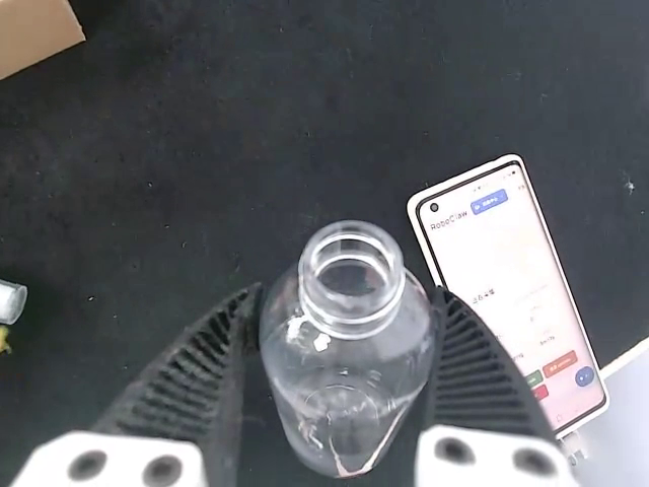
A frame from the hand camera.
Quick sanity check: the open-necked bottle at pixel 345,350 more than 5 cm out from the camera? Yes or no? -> yes
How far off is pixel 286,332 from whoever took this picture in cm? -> 11.2
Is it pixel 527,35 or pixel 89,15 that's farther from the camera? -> pixel 527,35
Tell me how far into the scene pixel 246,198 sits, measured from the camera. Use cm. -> 23.1
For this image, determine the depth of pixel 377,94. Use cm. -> 24.7
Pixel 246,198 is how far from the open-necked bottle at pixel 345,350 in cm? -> 13.8
